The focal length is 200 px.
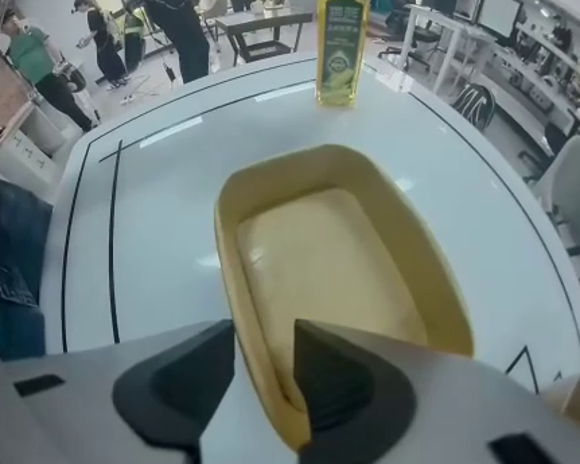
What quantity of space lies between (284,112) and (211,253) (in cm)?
18.8

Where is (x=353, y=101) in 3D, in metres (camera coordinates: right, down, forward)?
(0.082, -0.159, 0.220)

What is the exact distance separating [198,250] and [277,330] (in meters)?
0.087

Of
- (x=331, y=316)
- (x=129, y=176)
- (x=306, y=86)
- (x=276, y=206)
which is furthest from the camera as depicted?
(x=306, y=86)

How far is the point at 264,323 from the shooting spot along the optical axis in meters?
0.131

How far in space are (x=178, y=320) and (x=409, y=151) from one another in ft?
0.873

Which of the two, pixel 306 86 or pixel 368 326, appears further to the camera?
pixel 306 86

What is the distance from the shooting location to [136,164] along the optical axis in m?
0.196

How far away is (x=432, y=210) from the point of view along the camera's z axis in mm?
165

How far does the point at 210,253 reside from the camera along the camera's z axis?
0.501 feet

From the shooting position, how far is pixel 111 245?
15.3cm

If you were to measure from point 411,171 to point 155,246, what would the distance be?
250 millimetres

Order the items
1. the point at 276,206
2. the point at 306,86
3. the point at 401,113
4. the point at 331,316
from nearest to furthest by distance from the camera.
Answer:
1. the point at 331,316
2. the point at 276,206
3. the point at 401,113
4. the point at 306,86

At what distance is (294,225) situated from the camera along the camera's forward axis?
0.160 metres

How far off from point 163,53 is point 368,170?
4.515 meters

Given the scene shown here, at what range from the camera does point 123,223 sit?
16.3cm

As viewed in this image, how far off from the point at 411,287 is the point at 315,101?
9.19 inches

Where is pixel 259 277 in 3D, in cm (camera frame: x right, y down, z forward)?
(-2.2, 3.3, 14.4)

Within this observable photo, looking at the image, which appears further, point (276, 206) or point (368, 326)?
point (276, 206)

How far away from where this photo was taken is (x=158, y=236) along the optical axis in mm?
158

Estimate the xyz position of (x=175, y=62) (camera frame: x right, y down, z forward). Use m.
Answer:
(-1.648, -2.558, 2.152)

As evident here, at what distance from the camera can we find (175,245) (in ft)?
0.508

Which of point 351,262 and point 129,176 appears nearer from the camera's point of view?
point 351,262
